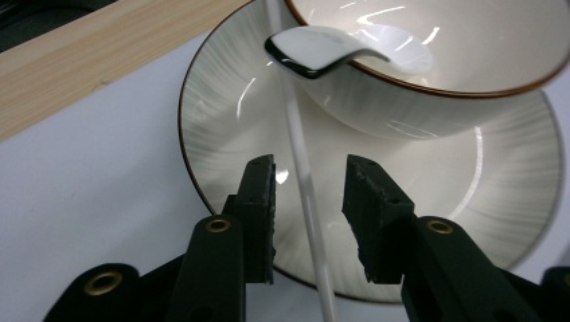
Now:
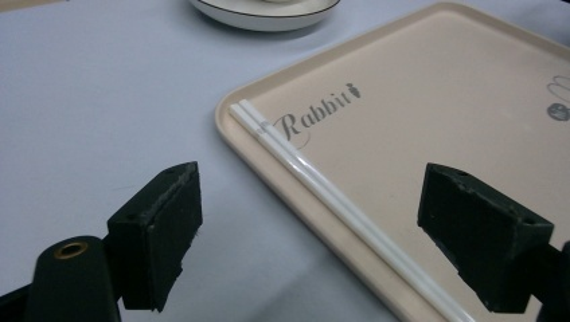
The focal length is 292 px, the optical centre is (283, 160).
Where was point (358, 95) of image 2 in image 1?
out of view
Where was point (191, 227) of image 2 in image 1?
on the gripper
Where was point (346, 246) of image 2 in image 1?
out of view
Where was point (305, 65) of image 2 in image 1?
out of view
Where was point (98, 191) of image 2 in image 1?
out of view
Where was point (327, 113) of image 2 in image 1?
out of view
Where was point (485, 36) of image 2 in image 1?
out of view
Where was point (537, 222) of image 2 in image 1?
on the gripper
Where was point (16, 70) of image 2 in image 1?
out of view
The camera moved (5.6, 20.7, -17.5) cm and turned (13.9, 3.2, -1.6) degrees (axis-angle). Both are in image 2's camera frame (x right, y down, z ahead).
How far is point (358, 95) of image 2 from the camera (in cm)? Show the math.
Match in image 1: out of view, so can't triangulate
Estimated depth ≈ 25.2 cm
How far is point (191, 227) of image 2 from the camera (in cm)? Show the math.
Match in image 1: it moves with the camera, so can't triangulate
Estimated depth ≈ 8.6 cm
